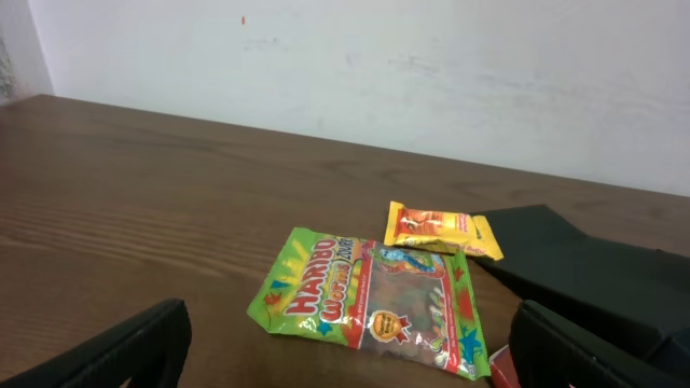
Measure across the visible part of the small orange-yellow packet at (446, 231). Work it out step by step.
True size ≈ 12.3 cm
Endpoints: (387, 222), (495, 240)
Apparent size = √((495 − 387)² + (240 − 222)²) = 109 px
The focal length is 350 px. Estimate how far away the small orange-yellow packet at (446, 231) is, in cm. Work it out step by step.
Depth = focal length × true size / apparent size = 350 × 12.3 / 109 = 39.5 cm
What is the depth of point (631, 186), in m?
0.620
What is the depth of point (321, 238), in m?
0.365
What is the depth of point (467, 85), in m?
0.553
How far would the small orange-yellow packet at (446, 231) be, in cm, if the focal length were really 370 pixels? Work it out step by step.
Depth = focal length × true size / apparent size = 370 × 12.3 / 109 = 41.8 cm
